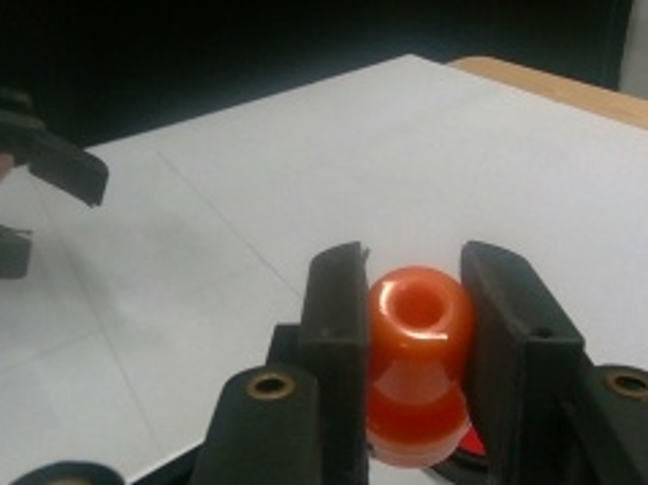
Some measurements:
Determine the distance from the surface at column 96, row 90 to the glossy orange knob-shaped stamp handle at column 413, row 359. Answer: About 59.5 cm
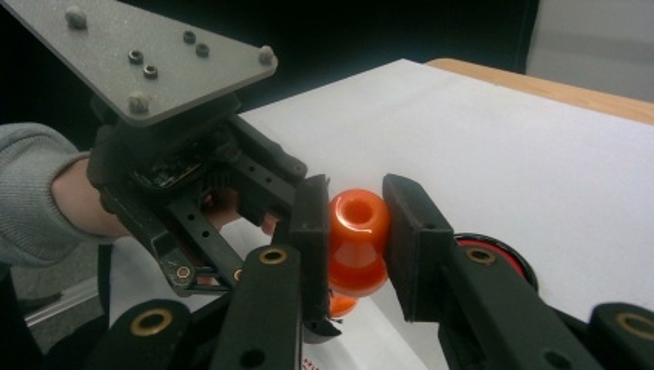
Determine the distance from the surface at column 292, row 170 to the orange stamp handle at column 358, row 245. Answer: About 9.0 cm
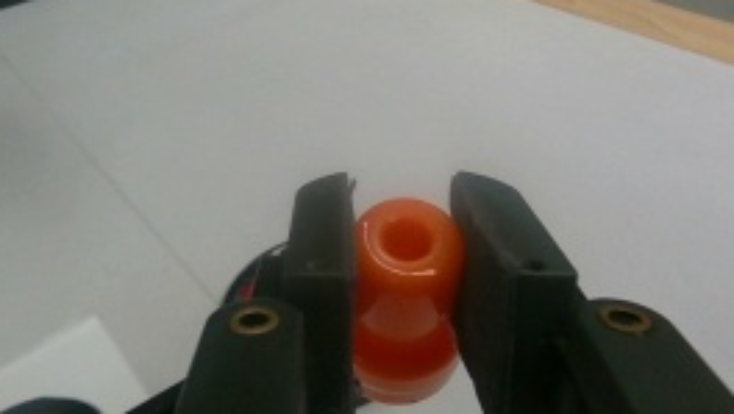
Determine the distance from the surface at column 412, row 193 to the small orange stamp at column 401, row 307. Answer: About 17.9 cm
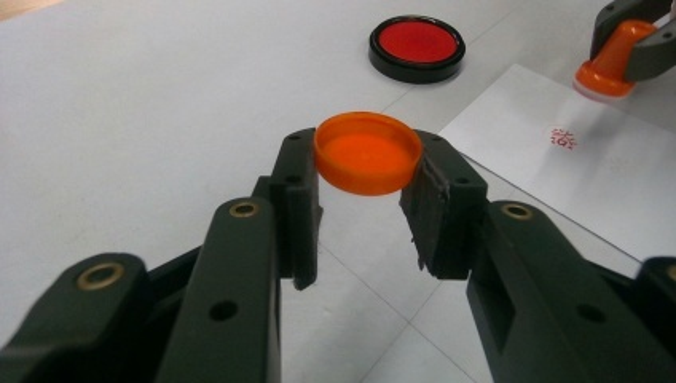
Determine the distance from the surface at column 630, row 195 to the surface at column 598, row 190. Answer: About 1.6 cm
